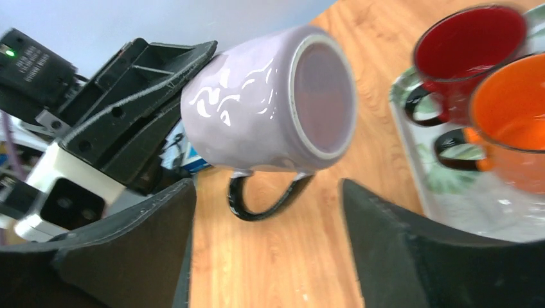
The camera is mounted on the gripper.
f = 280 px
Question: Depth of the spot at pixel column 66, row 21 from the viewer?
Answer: It's roughly 23.5 inches from the lens.

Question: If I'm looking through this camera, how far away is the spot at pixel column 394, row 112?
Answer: The spot at pixel column 394, row 112 sits about 13.9 inches away.

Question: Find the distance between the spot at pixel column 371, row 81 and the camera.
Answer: Its depth is about 16.5 inches.

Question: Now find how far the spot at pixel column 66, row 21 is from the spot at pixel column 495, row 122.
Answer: The distance is about 30.8 inches.

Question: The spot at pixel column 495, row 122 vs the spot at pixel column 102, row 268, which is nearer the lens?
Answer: Looks like the spot at pixel column 102, row 268.

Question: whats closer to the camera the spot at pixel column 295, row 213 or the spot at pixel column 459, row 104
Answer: Looks like the spot at pixel column 459, row 104.

